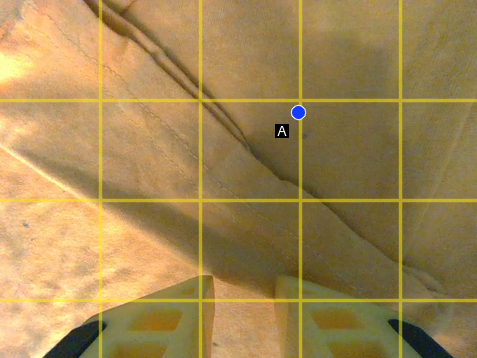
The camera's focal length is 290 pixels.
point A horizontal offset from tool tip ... 0.017 m to the right.
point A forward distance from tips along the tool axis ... 0.024 m.
